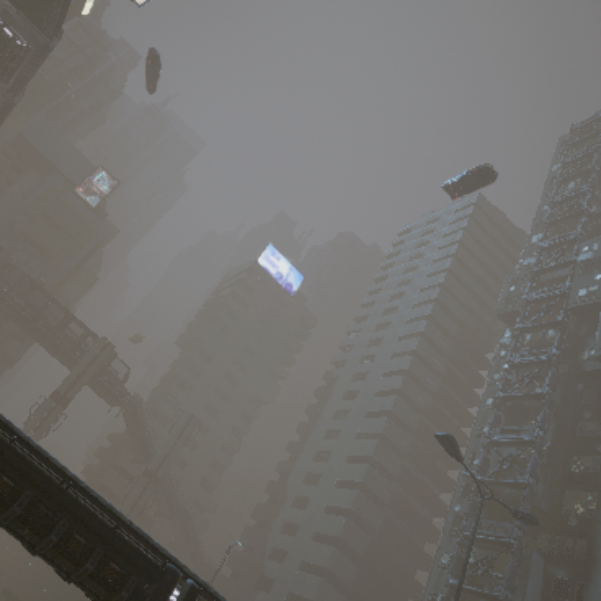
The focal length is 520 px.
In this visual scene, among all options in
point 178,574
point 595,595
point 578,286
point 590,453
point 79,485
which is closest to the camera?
point 79,485

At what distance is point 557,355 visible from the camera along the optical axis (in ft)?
160

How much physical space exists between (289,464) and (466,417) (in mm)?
22991

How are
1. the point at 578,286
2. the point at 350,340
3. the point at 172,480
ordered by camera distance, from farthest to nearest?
the point at 350,340 > the point at 172,480 > the point at 578,286

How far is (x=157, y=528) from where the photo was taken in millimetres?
74157

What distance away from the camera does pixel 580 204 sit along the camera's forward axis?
66.3 metres

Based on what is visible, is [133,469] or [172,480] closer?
[172,480]

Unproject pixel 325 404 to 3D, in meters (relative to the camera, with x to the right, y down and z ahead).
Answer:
(2.77, 13.54, 74.84)

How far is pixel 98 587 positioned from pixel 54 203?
70.2 metres

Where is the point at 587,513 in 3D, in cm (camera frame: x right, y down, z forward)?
(1921, 1418, 4128)

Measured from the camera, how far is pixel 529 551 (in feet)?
132

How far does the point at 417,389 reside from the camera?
67331 millimetres

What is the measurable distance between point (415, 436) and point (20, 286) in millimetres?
52111

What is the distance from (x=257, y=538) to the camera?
214 ft

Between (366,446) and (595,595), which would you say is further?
(366,446)

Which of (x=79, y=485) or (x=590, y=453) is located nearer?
(x=79, y=485)

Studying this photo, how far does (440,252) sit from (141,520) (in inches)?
2248

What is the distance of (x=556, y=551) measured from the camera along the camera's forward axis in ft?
134

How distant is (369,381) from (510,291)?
67.8 ft

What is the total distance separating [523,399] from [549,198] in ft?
111

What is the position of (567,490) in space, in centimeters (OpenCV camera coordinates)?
(1894, 1337, 4330)

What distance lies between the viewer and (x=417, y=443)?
67.2m

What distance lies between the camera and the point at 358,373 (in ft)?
245
